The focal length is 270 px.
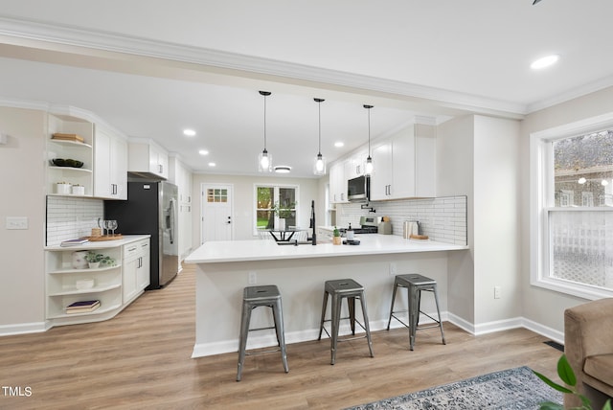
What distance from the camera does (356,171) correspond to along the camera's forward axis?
4750mm

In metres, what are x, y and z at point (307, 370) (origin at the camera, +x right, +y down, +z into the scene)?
(0.01, 1.33, 2.15)

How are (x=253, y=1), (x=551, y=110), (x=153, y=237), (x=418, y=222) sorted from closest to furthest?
(x=253, y=1) → (x=551, y=110) → (x=418, y=222) → (x=153, y=237)

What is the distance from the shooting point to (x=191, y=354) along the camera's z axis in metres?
2.38

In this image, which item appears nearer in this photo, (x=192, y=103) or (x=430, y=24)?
(x=430, y=24)

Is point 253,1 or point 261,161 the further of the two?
point 261,161

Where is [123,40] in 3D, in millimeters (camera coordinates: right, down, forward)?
(-1187, -1063, 1735)

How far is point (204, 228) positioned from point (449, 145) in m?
6.40

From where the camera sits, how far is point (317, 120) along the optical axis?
3.39 metres

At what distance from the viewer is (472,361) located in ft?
7.45

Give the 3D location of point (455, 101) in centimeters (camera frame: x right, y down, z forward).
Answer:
(143, -100, 258)

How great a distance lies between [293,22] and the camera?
1599 mm

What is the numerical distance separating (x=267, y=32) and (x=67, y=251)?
10.9 ft

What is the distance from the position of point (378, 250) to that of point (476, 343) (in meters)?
1.30

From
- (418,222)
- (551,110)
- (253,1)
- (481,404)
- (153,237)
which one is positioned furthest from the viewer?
(153,237)

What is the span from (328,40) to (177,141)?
3474mm

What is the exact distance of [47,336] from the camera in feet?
8.93

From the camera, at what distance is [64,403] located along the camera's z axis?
1.79 m

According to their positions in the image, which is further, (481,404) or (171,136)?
(171,136)

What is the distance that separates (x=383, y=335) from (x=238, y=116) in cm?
294

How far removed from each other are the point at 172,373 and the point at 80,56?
7.70 feet

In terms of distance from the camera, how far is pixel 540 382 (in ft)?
6.55

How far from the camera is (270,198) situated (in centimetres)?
811
